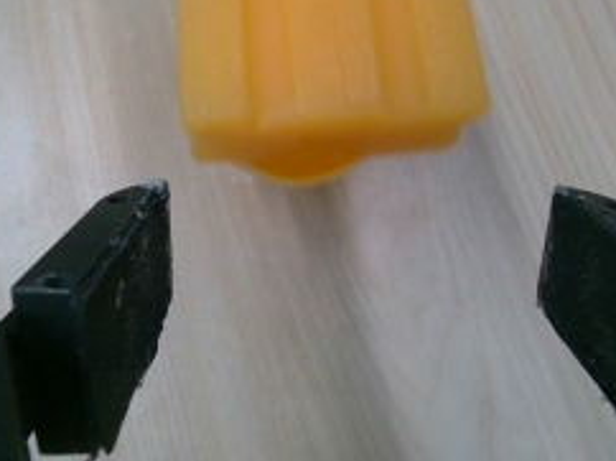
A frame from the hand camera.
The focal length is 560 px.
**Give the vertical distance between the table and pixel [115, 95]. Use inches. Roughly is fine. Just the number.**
0

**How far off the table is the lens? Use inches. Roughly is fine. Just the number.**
8

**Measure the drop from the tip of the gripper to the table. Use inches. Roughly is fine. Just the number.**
4

